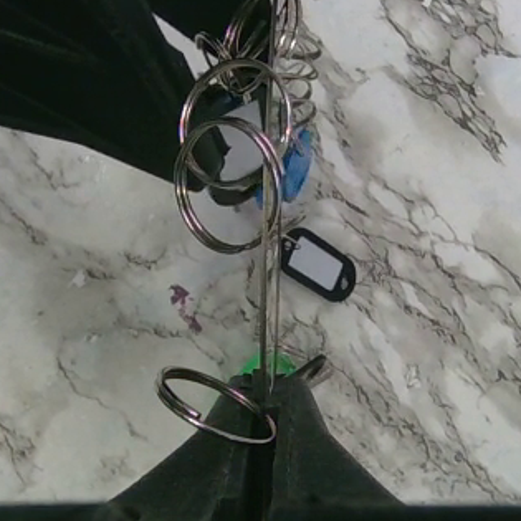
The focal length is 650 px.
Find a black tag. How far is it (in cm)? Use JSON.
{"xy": [313, 262], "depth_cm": 30.5}
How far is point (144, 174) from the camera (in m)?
0.31
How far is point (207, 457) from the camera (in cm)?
9.4
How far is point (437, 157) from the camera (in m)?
0.32
